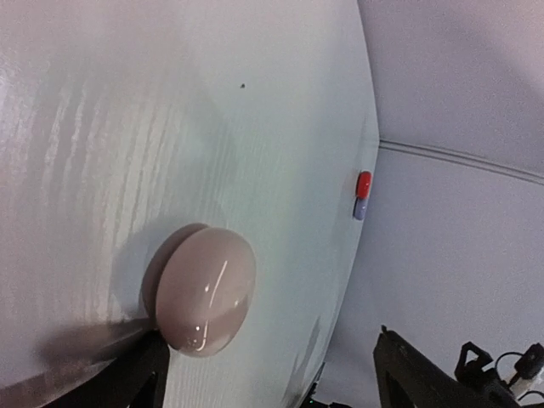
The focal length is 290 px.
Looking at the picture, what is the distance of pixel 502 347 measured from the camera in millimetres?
626

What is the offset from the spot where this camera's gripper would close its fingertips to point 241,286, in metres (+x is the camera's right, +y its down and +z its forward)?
(-0.010, -0.022, 0.006)

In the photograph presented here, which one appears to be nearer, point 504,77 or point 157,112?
point 157,112

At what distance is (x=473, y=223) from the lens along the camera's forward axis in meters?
0.72

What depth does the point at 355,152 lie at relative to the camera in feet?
1.37

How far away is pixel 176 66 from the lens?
0.08m

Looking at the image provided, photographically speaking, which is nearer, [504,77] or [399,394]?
[399,394]

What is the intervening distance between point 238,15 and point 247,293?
0.365ft

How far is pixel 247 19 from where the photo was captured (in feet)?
0.36

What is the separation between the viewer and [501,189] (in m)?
0.69

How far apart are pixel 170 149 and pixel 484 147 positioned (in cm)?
80.8

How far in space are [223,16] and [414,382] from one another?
13.9cm

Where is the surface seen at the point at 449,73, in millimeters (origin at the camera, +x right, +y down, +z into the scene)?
(283, -201, 367)

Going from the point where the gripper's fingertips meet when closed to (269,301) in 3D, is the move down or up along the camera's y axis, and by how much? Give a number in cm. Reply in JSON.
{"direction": "down", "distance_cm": 2.1}

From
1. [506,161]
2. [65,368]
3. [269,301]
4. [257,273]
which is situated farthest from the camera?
[506,161]

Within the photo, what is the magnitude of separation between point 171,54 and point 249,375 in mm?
221

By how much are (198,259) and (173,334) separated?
2.6 centimetres

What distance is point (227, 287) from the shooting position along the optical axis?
3.61 inches

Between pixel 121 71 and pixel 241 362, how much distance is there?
0.19 meters

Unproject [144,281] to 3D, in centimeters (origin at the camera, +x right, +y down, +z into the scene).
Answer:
(-4.2, 2.7, 8.9)

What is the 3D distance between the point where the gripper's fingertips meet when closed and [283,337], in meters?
0.19

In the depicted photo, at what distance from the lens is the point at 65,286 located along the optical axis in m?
0.06

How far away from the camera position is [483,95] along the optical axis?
38.7 cm

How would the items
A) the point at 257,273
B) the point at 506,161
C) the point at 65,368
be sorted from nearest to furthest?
the point at 65,368, the point at 257,273, the point at 506,161

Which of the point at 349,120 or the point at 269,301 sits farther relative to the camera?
the point at 349,120

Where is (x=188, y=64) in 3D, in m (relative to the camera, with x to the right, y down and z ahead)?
(-0.027, -0.045, 0.086)

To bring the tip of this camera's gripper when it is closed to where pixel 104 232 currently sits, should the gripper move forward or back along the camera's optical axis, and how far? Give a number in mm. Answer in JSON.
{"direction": "back", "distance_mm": 21}
